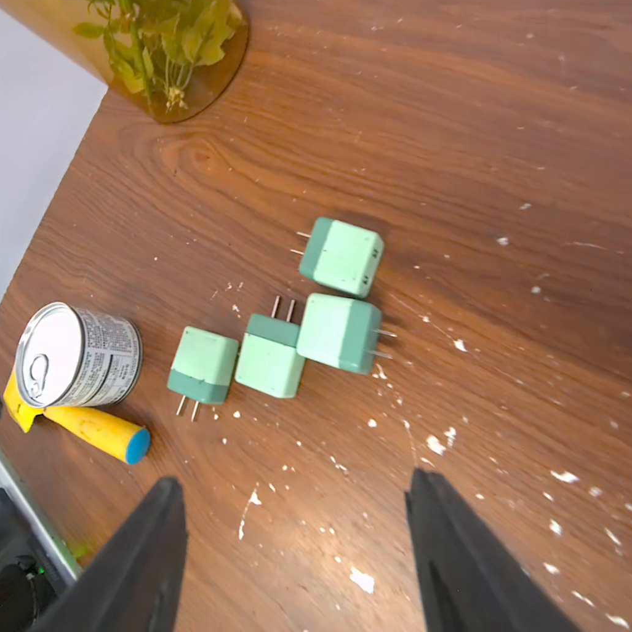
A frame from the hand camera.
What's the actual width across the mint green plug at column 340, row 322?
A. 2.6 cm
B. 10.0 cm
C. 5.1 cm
C
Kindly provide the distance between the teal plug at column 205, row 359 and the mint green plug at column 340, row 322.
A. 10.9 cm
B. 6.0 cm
A
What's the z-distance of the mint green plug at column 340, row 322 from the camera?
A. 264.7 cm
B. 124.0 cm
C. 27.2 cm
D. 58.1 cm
C
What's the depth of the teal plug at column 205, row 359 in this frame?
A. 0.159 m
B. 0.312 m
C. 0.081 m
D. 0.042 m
B
